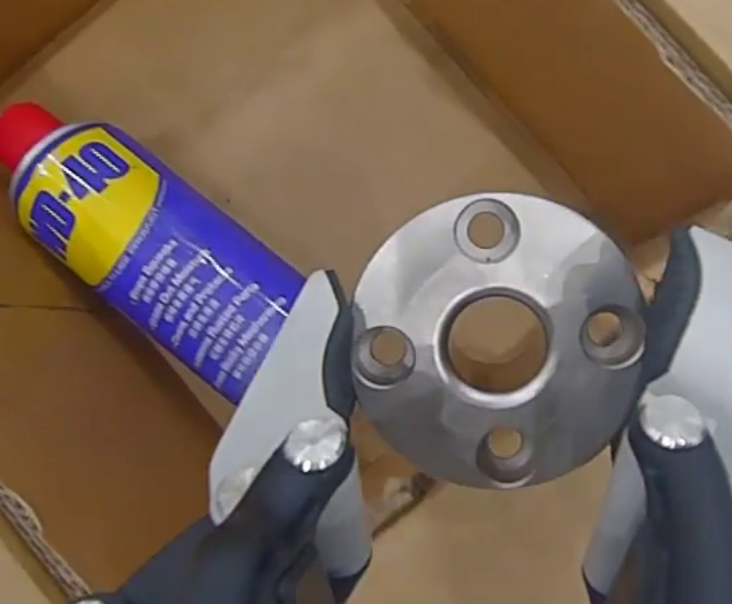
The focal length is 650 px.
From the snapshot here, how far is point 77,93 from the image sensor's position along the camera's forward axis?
0.363 meters

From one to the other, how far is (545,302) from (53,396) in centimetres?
19.7

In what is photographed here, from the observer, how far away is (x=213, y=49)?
353mm

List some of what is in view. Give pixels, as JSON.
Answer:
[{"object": "round metal flange", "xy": [497, 341]}]

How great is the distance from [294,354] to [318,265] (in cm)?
23.5

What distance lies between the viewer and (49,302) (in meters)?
0.292

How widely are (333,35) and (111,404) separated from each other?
0.212 m

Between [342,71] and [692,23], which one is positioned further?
[342,71]

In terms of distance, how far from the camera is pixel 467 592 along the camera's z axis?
0.546 feet

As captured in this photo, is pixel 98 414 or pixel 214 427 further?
pixel 214 427

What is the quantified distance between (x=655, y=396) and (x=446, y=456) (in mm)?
42

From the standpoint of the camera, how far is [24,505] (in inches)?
7.56

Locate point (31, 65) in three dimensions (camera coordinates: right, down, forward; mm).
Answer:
(-182, -128, 368)

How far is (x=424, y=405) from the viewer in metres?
0.109

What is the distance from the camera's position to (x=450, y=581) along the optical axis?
16.7 cm

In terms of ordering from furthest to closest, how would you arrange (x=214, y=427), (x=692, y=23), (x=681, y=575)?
(x=214, y=427) → (x=692, y=23) → (x=681, y=575)

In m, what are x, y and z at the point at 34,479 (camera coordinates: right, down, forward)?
(-0.097, 0.052, 0.203)

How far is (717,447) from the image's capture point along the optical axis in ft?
0.248
